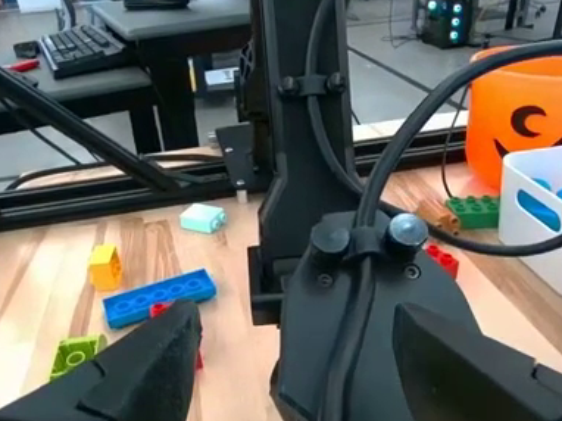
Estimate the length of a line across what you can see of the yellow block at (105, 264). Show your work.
Physical size ≈ 4.2 cm
Endpoints: (105, 245), (105, 289)
Size in the image = 289 - 245 = 44 px
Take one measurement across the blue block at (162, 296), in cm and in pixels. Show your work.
Physical size ≈ 9.8 cm
Endpoints: (104, 316), (212, 280)
Size in the image = sqrt((212 - 104)^2 + (316 - 280)^2) = 114 px
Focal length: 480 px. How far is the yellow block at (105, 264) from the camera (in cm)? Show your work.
Depth = focal length * physical size / size in the image = 480 * 4.2 / 44 = 45.8 cm
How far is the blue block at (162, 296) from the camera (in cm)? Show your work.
Depth = focal length * physical size / size in the image = 480 * 9.8 / 114 = 41.3 cm
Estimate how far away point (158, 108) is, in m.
0.94
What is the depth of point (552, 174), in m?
0.45
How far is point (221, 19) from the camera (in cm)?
91.7
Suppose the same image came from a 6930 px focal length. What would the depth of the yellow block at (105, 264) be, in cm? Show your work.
Depth = focal length * physical size / size in the image = 6930 * 4.2 / 44 = 661.5 cm
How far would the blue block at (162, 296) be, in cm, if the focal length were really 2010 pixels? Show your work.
Depth = focal length * physical size / size in the image = 2010 * 9.8 / 114 = 172.8 cm
